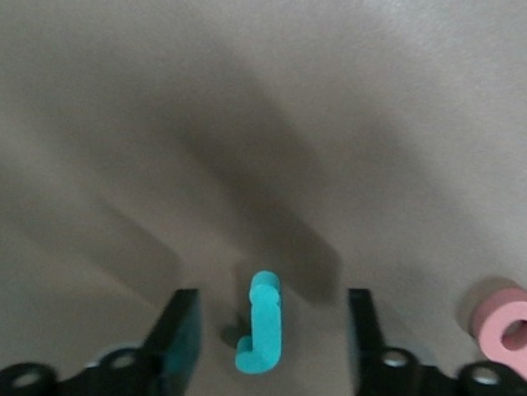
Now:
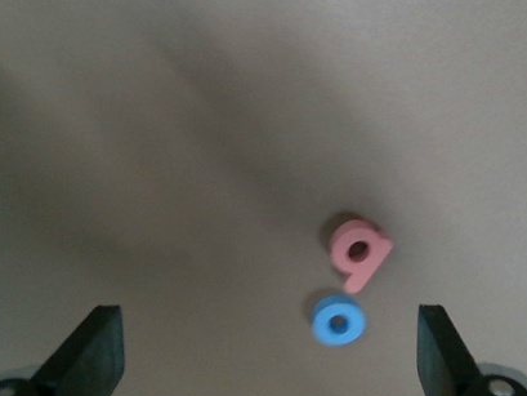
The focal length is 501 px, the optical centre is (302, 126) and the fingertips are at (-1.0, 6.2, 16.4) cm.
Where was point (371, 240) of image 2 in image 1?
out of view
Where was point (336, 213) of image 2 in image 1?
[482, 279]
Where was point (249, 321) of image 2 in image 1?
out of view
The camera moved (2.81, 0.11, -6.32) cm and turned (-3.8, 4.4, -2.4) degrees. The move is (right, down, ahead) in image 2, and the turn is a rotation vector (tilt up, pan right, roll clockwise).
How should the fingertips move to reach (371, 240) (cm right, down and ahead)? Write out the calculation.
Same point in image 1: out of view, so can't triangulate
Depth by eye ≈ 23.1 cm
Right of the camera = (x - centre x) * depth / focal length = (371 - 302) * 23.1 / 501 = 3.2 cm
Down from the camera = (y - centre y) * depth / focal length = (240 - 126) * 23.1 / 501 = 5.3 cm
Offset = (right, down, depth) - fingertips = (3.2, 5.3, 23.1) - (-1.0, 6.2, 16.4) = (4.2, -0.9, 6.7) cm
Between the fingers? no
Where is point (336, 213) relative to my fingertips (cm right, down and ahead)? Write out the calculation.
Same point in image 1: (482, 279)
Lens distortion: small
Corrected for the turn = (482, 279) rotated by (3.8, -4.4, 2.4) degrees = (431, 246)
Shift in x = 431 - 336 = 95 px
Pixels from centre = 431 - 302 = 129 px
Depth = (focal length * move right - pixels from centre * move ahead) / shift = (501 * 2.81 - 129 * (-6.32)) / 95 = (1407.81 - (-815.28)) / 95 = 2223.09 / 95 = 23.4 cm
Right of the camera = (x - centre x) * depth / focal length = (336 - 302) * 23.4 / 501 = 1.6 cm
Down from the camera = (y - centre y) * depth / focal length = (213 - 126) * 23.4 / 501 = 4.1 cm
Offset = (right, down, depth) - fingertips = (1.6, 4.1, 23.4) - (-1.0, 6.2, 16.4) = (2.6, -2.1, 7.0) cm
Between the fingers? no
